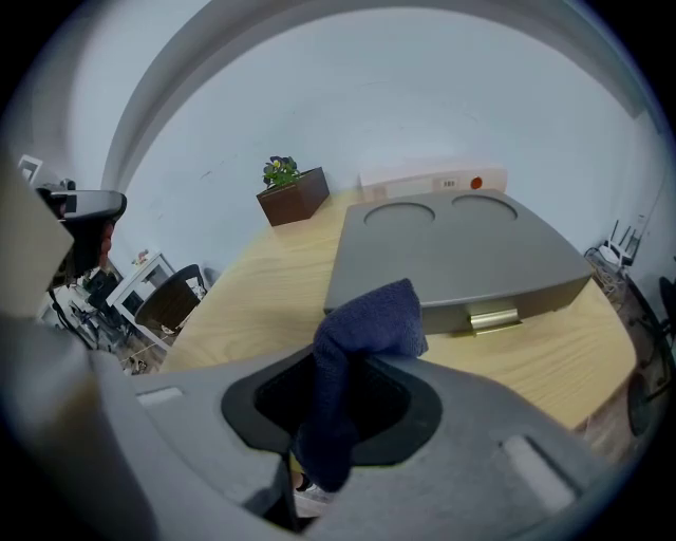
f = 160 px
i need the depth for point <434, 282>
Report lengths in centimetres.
9.4 cm
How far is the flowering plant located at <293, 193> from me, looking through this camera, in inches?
13.7 in
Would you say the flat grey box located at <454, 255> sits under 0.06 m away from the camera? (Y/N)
N
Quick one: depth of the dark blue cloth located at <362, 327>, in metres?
0.091 m
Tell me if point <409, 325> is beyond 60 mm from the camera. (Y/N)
Y
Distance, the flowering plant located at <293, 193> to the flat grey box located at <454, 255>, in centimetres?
34.9 cm
